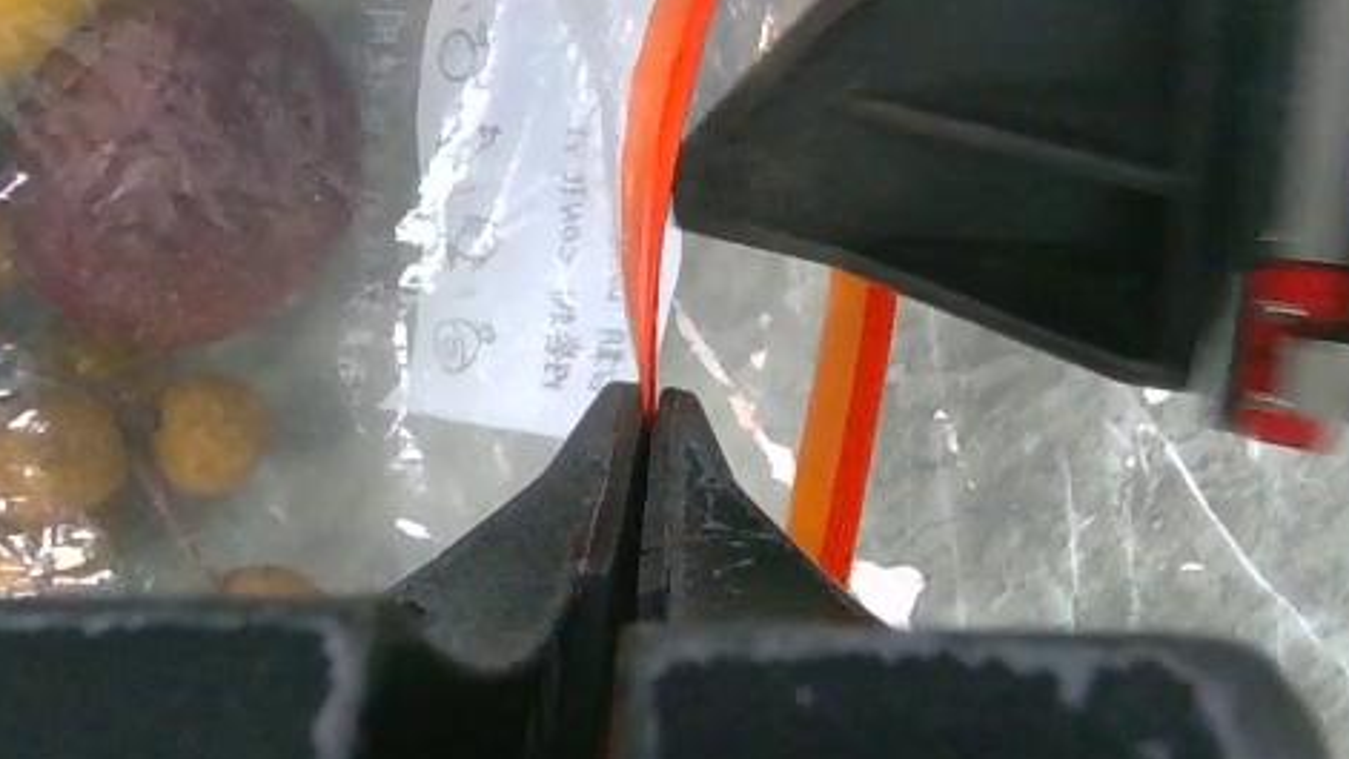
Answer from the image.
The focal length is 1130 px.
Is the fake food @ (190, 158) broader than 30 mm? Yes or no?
Yes
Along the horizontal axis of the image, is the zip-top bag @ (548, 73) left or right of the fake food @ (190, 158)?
right
